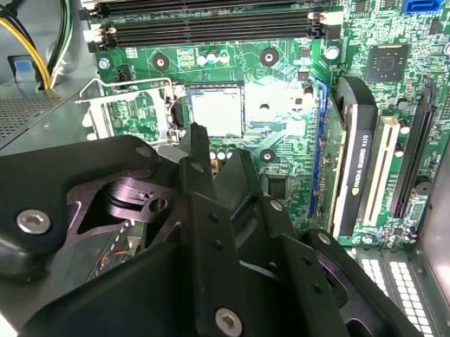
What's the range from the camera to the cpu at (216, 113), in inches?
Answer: 9.8 inches
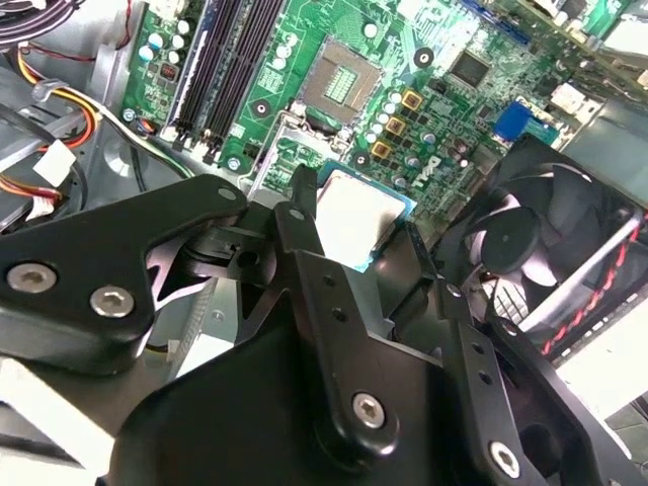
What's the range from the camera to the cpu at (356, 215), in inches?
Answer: 5.9 inches
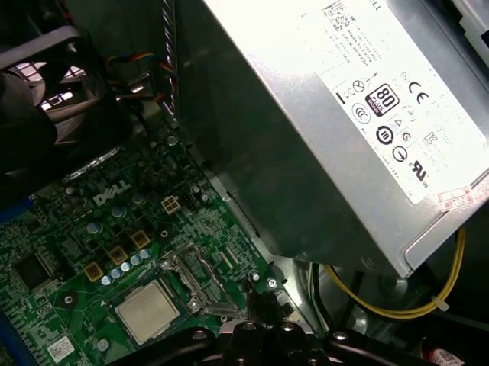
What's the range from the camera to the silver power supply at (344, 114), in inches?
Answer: 4.0 inches
